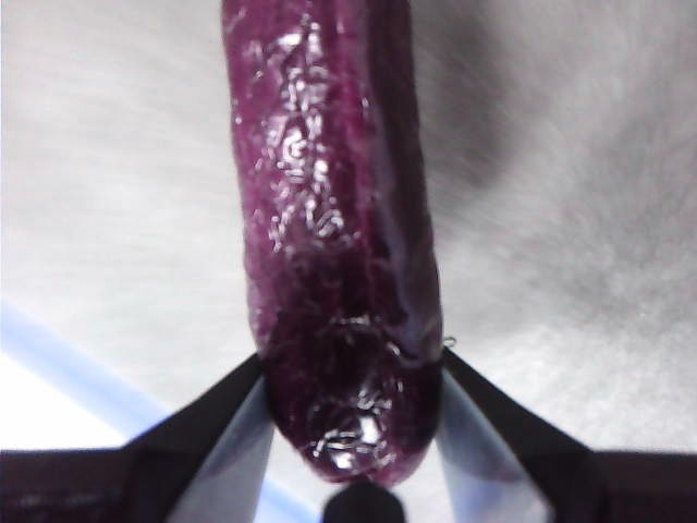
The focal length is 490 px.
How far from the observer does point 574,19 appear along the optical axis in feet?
0.395

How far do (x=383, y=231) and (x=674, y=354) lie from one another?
4.26 inches

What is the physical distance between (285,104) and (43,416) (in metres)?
0.216

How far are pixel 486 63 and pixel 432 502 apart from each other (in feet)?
0.508

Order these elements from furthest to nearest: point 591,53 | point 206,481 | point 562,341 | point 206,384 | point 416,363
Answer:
point 206,384 > point 562,341 > point 591,53 > point 416,363 > point 206,481

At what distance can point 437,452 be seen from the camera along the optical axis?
17.8 cm

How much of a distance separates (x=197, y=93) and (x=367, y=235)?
0.092 metres

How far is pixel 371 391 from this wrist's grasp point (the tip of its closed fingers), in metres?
0.035

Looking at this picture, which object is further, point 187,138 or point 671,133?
point 187,138

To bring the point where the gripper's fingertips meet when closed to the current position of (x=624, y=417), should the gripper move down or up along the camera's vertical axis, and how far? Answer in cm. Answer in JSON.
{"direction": "down", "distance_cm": 2.4}

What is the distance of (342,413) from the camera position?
0.330 feet

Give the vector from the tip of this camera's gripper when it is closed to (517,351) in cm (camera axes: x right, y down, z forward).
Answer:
(5.1, 0.3, 2.3)

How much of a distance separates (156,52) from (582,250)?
13.9 centimetres

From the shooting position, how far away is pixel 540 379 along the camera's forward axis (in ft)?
0.520

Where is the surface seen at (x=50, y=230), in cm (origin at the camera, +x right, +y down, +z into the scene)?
(-11.6, -1.1, 18.6)

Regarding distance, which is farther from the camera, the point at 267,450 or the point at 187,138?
the point at 187,138

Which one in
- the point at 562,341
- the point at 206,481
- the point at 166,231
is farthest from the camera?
the point at 166,231

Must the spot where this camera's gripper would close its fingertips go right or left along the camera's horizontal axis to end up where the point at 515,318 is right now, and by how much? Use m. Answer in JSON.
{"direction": "right", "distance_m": 0.049}

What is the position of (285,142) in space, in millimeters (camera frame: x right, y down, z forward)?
(-13, -21, 89)

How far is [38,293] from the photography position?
0.200 metres

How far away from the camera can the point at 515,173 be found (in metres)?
0.137

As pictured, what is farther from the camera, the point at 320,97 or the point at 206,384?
the point at 206,384

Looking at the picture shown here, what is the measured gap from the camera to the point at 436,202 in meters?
0.145

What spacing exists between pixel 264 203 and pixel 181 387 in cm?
13.3

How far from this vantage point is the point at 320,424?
10.2 centimetres

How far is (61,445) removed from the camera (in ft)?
0.758

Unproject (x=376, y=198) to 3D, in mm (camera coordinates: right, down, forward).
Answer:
(3, -11, 90)
